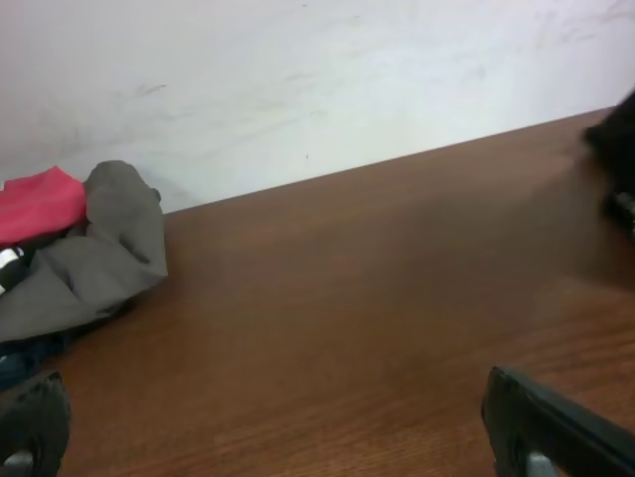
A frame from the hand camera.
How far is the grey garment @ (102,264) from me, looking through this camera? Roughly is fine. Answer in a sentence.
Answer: The grey garment sits 383 millimeters from the camera.
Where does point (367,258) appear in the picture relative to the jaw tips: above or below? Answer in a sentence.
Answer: Point (367,258) appears above the jaw tips in the picture.
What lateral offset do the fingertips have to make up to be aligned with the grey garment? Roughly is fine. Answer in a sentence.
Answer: Relative to the jaws, the side-to-side position of the grey garment is 158 millimeters left.
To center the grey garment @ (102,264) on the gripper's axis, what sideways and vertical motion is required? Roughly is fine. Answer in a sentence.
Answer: To line the gripper up with the grey garment @ (102,264) in its own frame, it should move 158 millimeters left and 116 millimeters down.
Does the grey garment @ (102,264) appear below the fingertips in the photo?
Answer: No.
